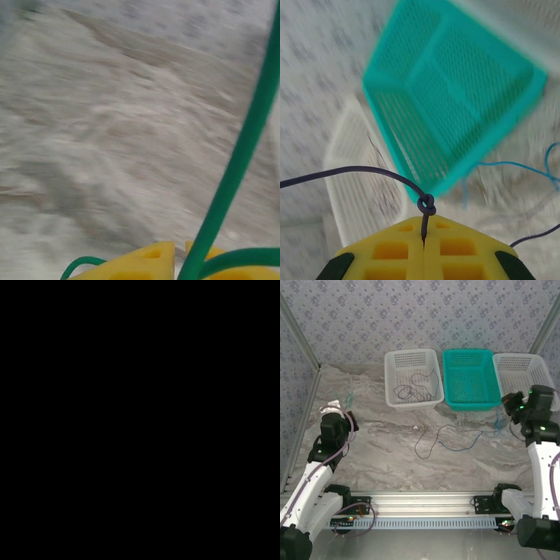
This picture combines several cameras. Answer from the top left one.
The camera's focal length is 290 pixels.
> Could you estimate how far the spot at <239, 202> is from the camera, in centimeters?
That's 33.0 centimeters.
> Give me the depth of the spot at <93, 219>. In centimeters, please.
29.6 centimeters.
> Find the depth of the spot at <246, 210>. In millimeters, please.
Approximately 324 millimeters.
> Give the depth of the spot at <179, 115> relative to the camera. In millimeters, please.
Its depth is about 410 millimeters.
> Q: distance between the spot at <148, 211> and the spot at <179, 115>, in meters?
approx 0.159 meters
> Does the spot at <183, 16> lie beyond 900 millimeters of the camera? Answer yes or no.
No.
